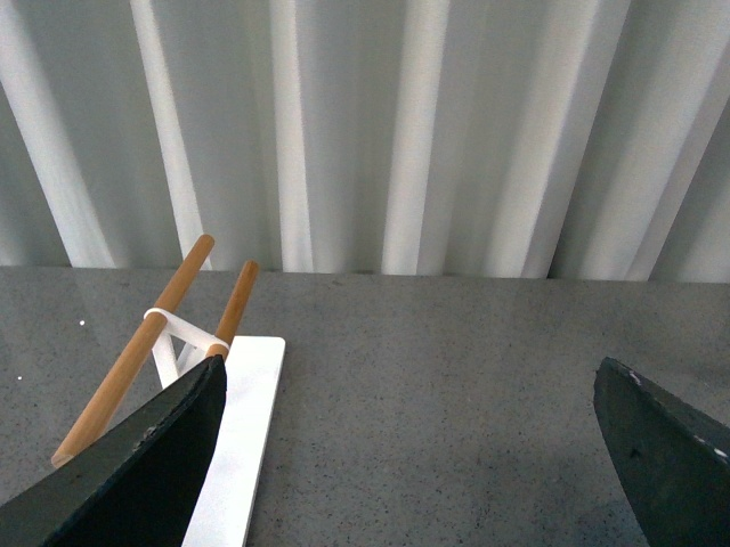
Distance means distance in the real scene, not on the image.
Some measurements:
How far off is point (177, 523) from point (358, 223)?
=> 58.7 centimeters
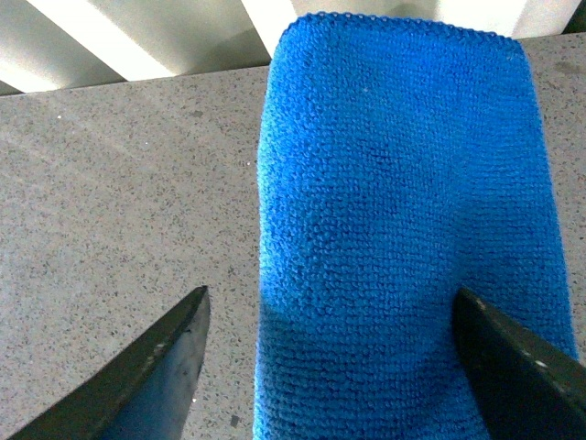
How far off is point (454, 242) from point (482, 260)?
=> 1.0 centimeters
